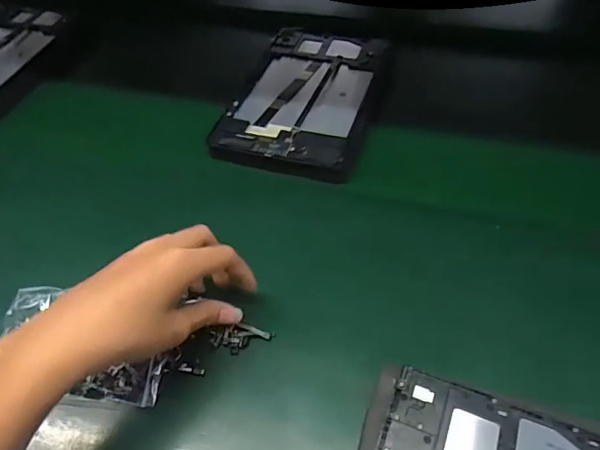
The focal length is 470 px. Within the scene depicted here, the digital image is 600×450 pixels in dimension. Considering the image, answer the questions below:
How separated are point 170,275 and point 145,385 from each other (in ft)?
0.305

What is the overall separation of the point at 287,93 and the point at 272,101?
2.1 cm

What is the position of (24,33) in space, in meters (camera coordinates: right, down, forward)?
(-0.403, -0.280, 0.683)

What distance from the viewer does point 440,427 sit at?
0.933 ft

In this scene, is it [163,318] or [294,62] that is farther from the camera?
[294,62]

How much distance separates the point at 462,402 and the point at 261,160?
0.946 feet

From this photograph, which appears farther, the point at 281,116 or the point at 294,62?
the point at 294,62

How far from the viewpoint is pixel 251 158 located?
1.569 feet

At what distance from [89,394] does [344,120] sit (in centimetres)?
34.8

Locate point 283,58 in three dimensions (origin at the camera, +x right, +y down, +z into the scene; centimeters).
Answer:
(-2.1, -21.1, 59.1)

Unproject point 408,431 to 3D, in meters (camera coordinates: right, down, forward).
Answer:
(0.066, 0.126, 0.284)

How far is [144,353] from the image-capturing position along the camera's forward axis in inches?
11.21

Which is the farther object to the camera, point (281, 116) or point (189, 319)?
point (281, 116)

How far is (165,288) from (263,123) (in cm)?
26.6

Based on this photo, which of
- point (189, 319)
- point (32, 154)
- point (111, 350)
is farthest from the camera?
point (32, 154)

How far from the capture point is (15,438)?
0.788 feet

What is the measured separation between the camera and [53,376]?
9.60 inches

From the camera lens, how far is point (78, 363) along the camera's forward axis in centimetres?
25.4

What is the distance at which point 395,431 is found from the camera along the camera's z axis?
11.21 inches

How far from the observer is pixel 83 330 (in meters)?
0.255

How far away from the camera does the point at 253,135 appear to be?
1.612ft

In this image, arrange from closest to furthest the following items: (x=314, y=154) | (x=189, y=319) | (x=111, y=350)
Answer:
(x=111, y=350) → (x=189, y=319) → (x=314, y=154)
